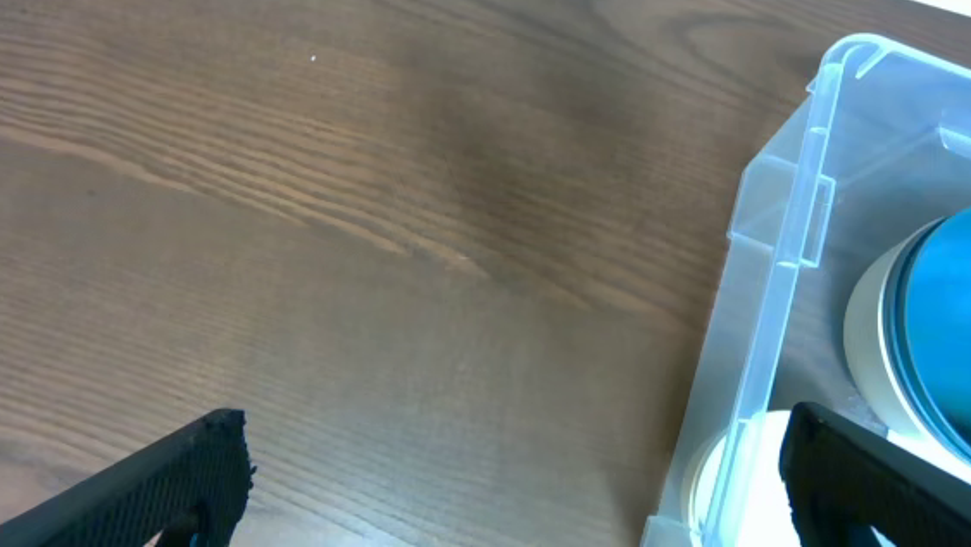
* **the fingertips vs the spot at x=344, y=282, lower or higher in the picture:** Lower.
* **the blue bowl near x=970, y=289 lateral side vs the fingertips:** Right.
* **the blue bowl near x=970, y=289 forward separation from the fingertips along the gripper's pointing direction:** 26 cm.
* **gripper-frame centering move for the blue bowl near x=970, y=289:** 32 cm right and 13 cm down.
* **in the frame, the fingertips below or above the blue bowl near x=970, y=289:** Below.
